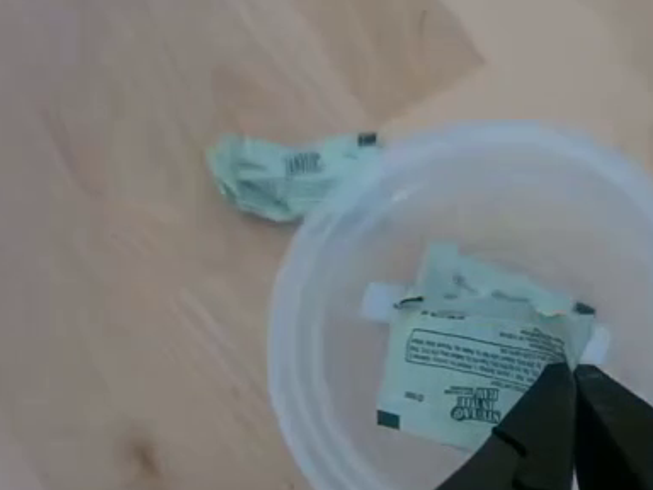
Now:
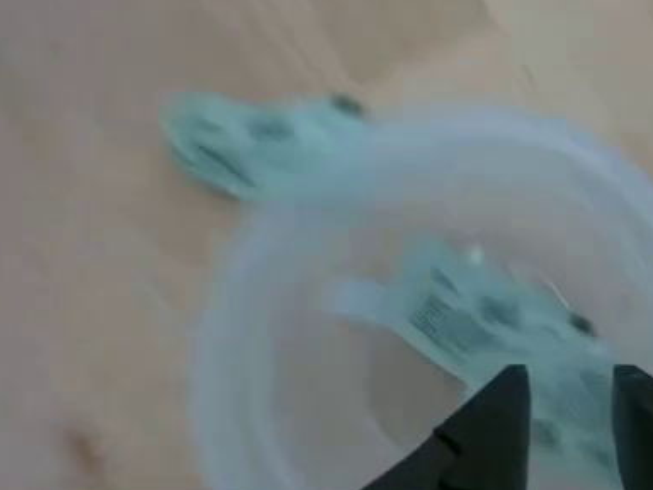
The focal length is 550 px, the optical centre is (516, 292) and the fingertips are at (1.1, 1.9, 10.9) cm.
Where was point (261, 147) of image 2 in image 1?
[295, 177]
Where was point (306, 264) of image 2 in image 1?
[338, 275]
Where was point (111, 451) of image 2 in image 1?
[166, 456]
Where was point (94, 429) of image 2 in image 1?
[150, 438]
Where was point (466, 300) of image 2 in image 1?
[483, 296]
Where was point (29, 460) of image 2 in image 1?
[92, 469]
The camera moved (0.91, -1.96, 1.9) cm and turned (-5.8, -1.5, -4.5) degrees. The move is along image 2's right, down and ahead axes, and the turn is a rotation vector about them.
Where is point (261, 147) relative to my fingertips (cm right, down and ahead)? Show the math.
In image 1: (295, 177)
Lens distortion: small
Corrected for the turn = (295, 177) rotated by (5.8, 1.5, 4.5) degrees = (318, 102)
Parallax in x = 318 - 261 = 57 px
Pixels from centre = 318 - 516 = -198 px
Depth = (focal length * move right - pixels from centre * move ahead) / parallax = (550 * 0.91 - (-198) * 1.9) / 57 = (500.5 - (-376.2)) / 57 = 876.7 / 57 = 15.4 cm
Right of the camera = (x - centre x) * depth / focal length = (261 - 516) * 15.4 / 550 = -7.1 cm
Down from the camera = (y - centre y) * depth / focal length = (147 - 292) * 15.4 / 550 = -4.1 cm
From the fingertips = (right, down, depth) - fingertips = (-7.1, -4.1, 15.4) - (1.1, 1.9, 10.9) = (-8.2, -6.0, 4.5) cm
Would closing now pinch that exact spot? no
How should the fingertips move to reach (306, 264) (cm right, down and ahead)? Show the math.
In image 1: (338, 275)
Lens distortion: small
Corrected for the turn = (338, 275) rotated by (5.8, 1.5, 4.5) degrees = (356, 206)
Parallax in y = 206 - 264 = -58 px
Pixels from centre = 206 - 292 = -86 px
Depth = (focal length * move down - pixels from centre * move ahead) / parallax = (550 * (-1.96) - (-86) * 1.9) / (-58) = (-1078 - (-163.4)) / (-58) = -914.6 / (-58) = 15.8 cm
Right of the camera = (x - centre x) * depth / focal length = (306 - 516) * 15.8 / 550 = -6.0 cm
Down from the camera = (y - centre y) * depth / focal length = (264 - 292) * 15.8 / 550 = -0.8 cm
From the fingertips = (right, down, depth) - fingertips = (-6.0, -0.8, 15.8) - (1.1, 1.9, 10.9) = (-7.1, -2.7, 4.9) cm
Would closing now pinch that exact spot? no
